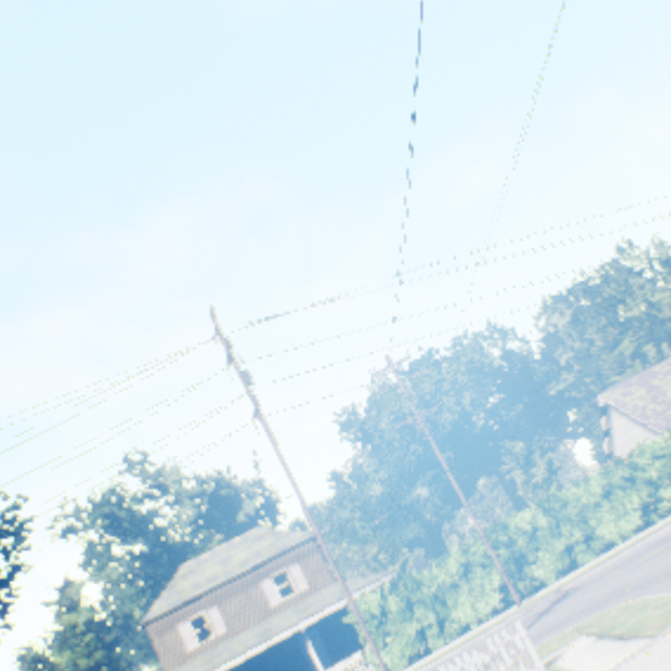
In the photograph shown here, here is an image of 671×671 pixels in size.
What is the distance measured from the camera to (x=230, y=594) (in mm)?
43326

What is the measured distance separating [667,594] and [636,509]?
18.5 meters

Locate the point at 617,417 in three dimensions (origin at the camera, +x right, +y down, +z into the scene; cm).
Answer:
(1948, 573, 4944)

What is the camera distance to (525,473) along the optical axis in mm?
56314

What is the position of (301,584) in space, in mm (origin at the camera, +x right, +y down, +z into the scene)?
(-1732, 14549, 43385)

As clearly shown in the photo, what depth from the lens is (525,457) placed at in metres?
57.3

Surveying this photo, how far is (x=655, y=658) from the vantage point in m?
12.3

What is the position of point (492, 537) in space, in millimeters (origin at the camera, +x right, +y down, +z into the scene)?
(7190, 9187, 32861)

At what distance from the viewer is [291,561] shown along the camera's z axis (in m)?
43.9

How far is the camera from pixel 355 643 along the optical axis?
42.2 meters

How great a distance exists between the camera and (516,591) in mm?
29816

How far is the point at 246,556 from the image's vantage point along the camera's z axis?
44.7 metres

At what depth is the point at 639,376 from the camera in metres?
49.9
